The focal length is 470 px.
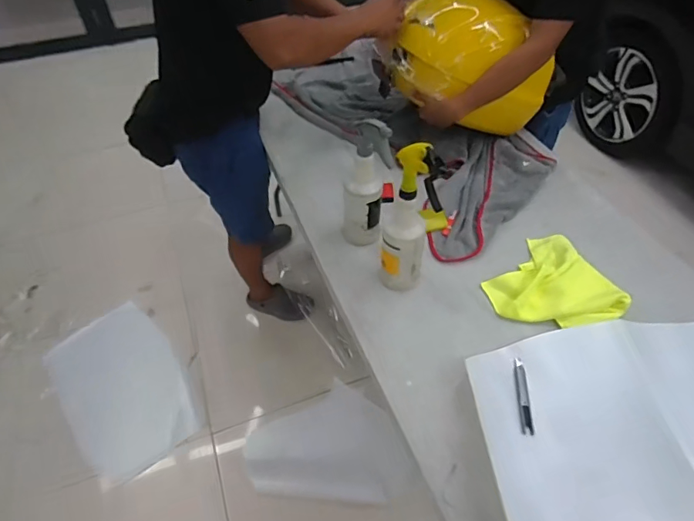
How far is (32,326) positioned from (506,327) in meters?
1.798

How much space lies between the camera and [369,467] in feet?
4.733

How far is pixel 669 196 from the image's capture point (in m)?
2.277

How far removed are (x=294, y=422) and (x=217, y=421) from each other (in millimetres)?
259

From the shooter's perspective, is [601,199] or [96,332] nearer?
[601,199]

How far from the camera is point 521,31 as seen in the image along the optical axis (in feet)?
3.642

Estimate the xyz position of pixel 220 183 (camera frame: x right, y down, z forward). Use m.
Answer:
(-0.368, -0.222, 1.369)

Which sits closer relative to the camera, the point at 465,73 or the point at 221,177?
the point at 465,73

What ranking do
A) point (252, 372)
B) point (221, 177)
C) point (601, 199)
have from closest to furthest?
point (601, 199) → point (221, 177) → point (252, 372)

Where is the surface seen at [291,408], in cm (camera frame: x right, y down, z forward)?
(-18.9, 50.6, 161.7)

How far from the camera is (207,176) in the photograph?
1.352m

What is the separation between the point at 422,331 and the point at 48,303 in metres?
1.714

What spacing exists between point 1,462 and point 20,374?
0.305 metres

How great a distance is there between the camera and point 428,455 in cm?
77.6

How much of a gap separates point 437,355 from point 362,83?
1.090 metres

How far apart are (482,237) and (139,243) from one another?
74.02 inches

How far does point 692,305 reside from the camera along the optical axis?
988mm

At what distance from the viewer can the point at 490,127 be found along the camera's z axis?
129.9 cm

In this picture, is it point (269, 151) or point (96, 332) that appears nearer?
point (269, 151)

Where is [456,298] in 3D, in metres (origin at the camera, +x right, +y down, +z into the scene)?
(0.230, 0.080, 0.990)

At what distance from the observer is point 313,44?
104.8 cm

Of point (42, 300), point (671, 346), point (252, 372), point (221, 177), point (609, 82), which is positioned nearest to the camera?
point (671, 346)

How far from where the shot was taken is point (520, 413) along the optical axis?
80.7cm
